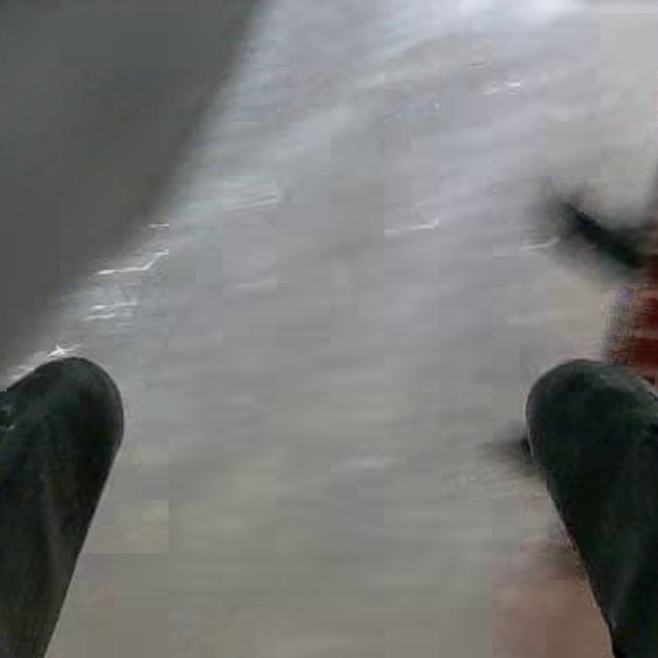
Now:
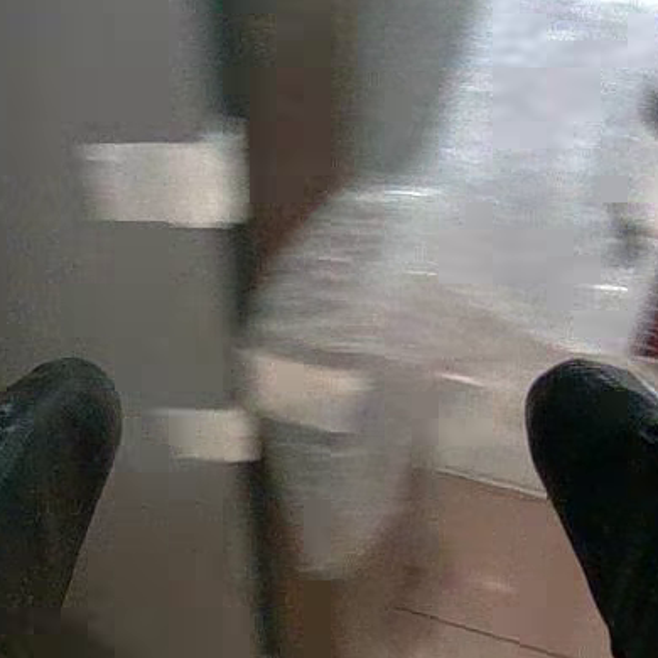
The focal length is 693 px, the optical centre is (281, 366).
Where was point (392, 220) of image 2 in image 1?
out of view
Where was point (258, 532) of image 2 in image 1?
out of view
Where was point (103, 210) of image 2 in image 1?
out of view
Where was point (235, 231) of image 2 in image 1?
out of view
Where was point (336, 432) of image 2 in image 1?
out of view
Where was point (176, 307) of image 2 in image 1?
out of view
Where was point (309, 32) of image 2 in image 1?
out of view
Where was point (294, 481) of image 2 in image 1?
out of view
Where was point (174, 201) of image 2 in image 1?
out of view
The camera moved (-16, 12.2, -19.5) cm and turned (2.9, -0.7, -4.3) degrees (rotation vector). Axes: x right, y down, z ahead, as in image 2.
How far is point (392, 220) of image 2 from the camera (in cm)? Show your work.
Match in image 1: out of view, so can't triangulate
Depth ~ 29.0 cm
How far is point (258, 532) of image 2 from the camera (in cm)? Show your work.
Match in image 1: out of view, so can't triangulate
Depth ~ 41.8 cm
